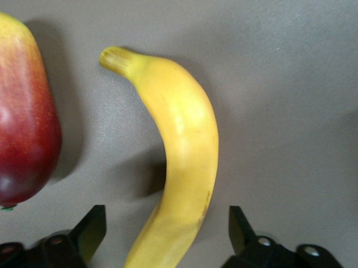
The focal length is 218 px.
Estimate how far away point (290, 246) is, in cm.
18.8
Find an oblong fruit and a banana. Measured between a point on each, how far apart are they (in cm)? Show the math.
Oblong fruit: pixel (25, 111), depth ≈ 12.6 cm
Banana: pixel (184, 145), depth ≈ 13.3 cm
Gap across the image ≈ 9.6 cm
Depth gap = 13.3 - 12.6 = 0.7 cm
Distance = √(gap across the image² + depth gap²) = √(9.6² + 0.7²) = 9.6 cm
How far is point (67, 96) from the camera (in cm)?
16.4
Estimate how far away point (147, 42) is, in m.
0.155
